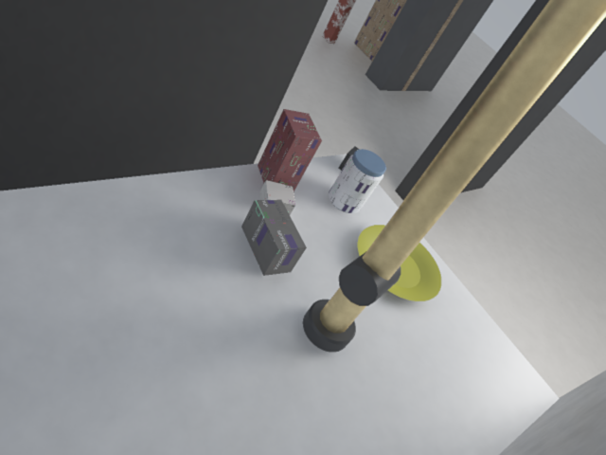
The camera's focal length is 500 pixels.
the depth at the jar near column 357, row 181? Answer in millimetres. 1102 mm.
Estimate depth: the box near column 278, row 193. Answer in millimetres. 1054 mm.
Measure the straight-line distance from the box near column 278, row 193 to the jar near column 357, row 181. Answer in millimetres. 182 mm.
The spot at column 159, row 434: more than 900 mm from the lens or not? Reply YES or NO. NO.
